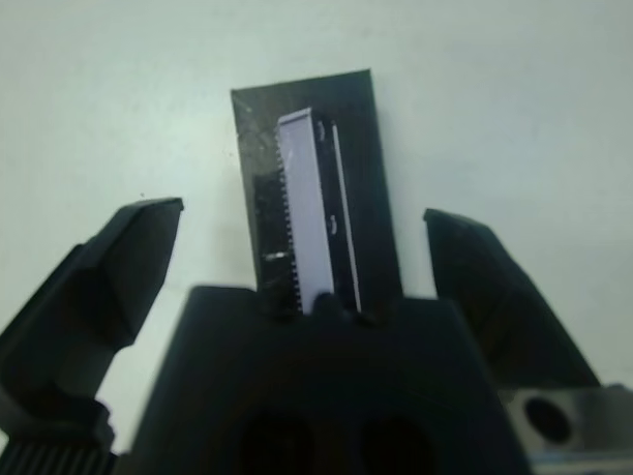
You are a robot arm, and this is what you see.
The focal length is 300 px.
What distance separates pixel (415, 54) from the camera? Maybe 5.7 inches.
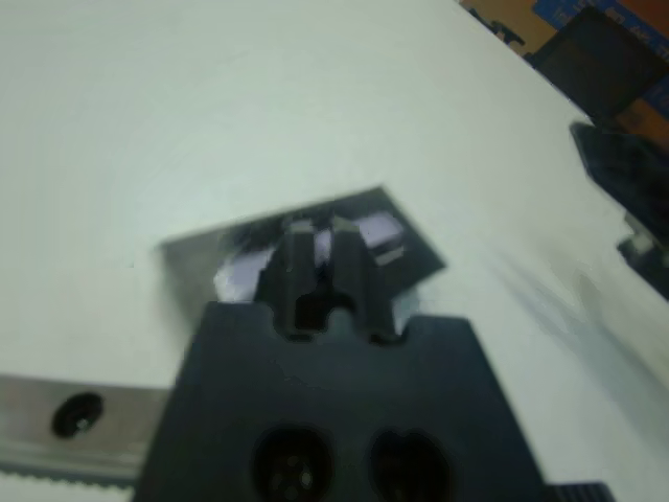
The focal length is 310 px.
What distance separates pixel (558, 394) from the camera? Maybe 6.0 inches.
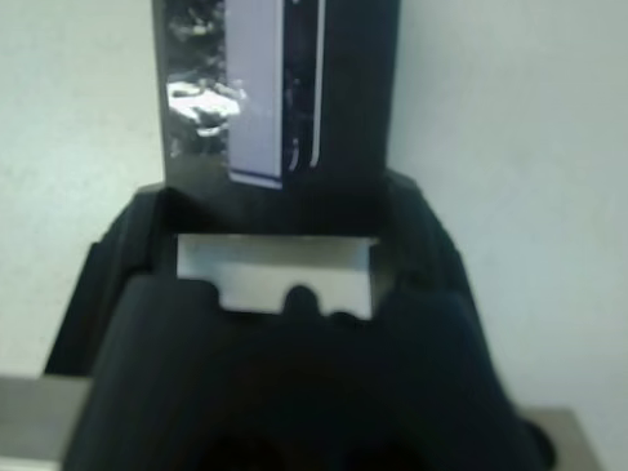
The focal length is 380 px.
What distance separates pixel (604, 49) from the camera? Maybe 5.6 inches.
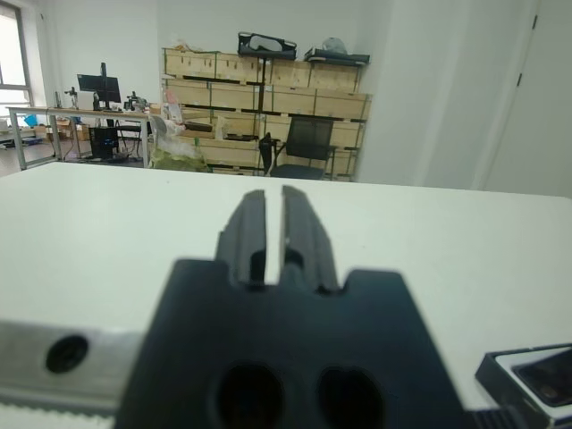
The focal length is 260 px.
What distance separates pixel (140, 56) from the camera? Maybe 142.5 inches.
